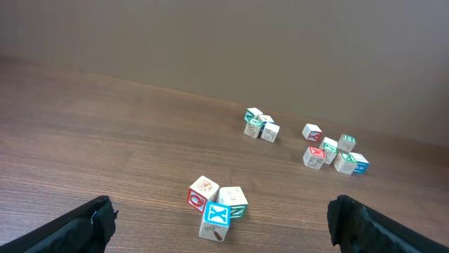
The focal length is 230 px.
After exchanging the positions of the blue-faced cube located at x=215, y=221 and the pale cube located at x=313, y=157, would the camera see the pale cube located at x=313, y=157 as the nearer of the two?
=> yes
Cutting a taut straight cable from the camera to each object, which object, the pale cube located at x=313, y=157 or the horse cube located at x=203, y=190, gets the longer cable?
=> the pale cube
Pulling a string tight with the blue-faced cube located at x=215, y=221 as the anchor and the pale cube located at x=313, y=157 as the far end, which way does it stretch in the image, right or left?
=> right
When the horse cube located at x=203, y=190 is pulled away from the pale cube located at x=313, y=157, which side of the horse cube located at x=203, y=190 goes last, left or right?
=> right
